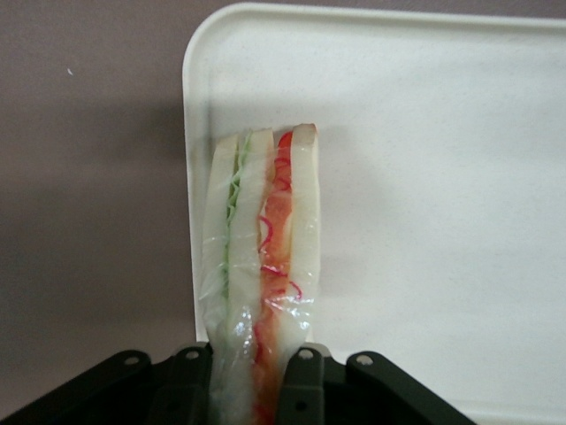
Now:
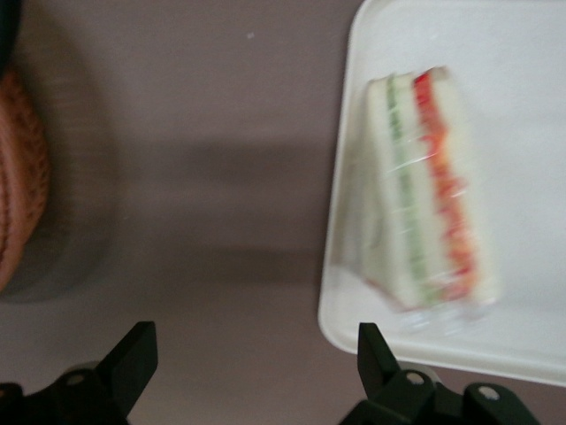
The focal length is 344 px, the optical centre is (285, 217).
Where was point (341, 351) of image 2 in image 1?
hidden
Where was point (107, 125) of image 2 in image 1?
out of view
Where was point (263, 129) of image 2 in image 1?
[107, 182]
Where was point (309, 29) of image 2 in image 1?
[141, 66]
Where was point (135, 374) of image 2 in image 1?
on the gripper
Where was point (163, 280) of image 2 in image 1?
[21, 349]
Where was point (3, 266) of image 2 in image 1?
out of view
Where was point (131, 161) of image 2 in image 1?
out of view
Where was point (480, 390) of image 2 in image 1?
on the gripper
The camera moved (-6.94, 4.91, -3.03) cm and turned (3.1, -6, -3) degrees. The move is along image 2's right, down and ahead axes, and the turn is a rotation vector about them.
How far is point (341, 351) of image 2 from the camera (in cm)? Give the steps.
In image 1: hidden, so can't triangulate
Depth ≈ 29.9 cm
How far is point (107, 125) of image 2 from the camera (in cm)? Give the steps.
In image 1: out of view, so can't triangulate
Depth ≈ 26.6 cm
